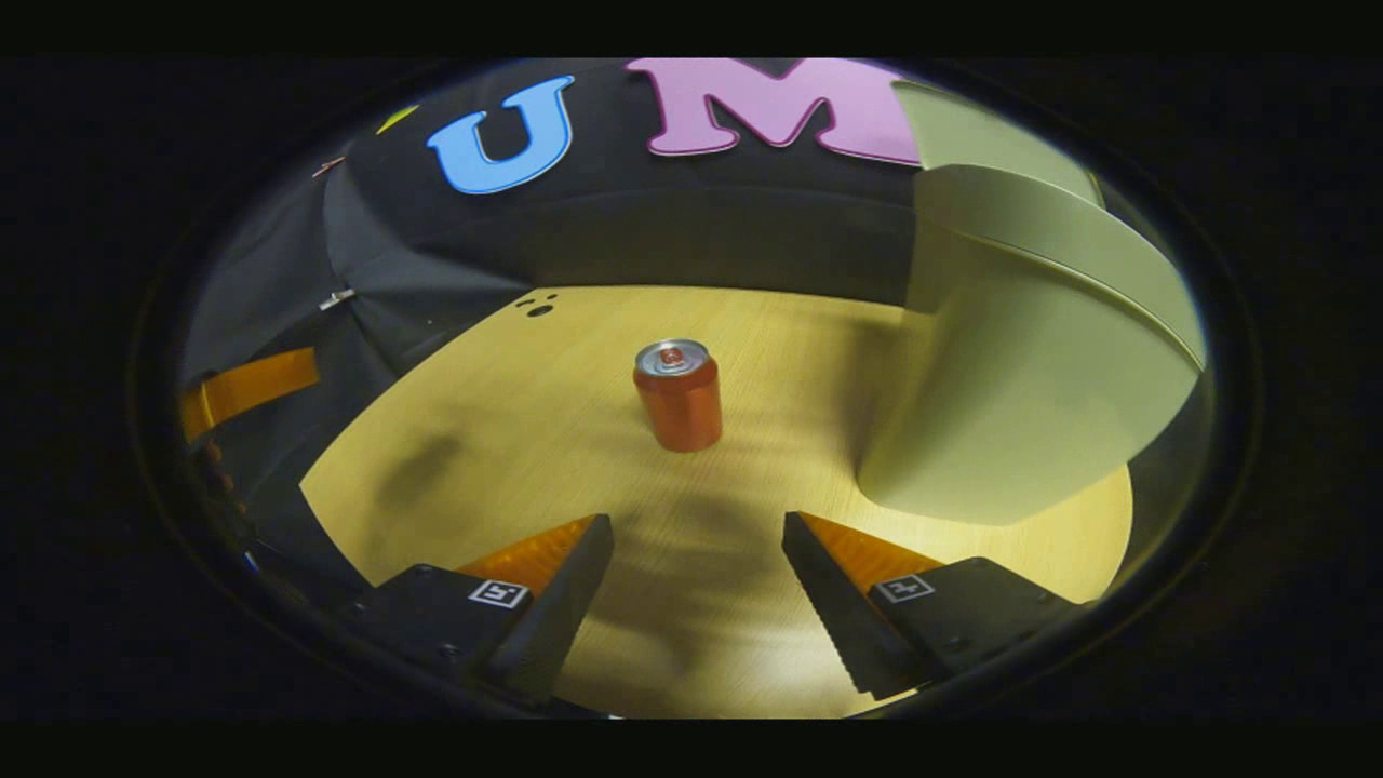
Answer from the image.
The Euclidean distance from the can at [679, 397] to the table at [519, 389] measures 0.264 metres.
In this photo, of the can at [679, 397] and the table at [519, 389], the more distant one is the table.
A grasp on the can at [679, 397] requires a jaw opening of about 0.060 metres.
